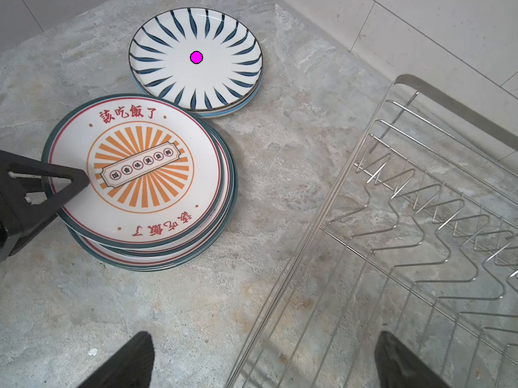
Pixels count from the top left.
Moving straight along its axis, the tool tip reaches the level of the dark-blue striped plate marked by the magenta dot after 393 millimeters.
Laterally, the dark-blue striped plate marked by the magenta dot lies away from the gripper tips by 93 millimeters left.
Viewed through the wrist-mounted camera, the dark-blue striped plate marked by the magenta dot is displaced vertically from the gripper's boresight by 110 millimeters up.
